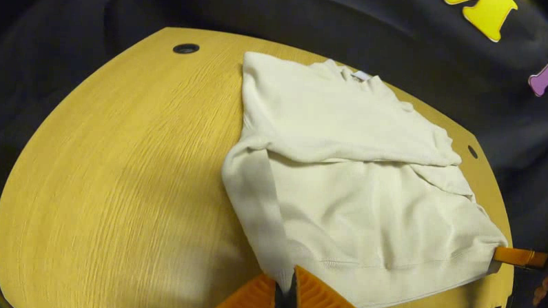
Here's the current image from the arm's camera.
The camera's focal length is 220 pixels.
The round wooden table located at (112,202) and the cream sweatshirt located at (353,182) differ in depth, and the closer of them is the round wooden table.
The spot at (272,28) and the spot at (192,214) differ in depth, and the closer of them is the spot at (192,214).
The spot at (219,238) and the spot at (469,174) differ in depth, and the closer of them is the spot at (219,238).
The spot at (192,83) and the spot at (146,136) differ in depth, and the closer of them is the spot at (146,136).
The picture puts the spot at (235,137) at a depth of 258 mm.
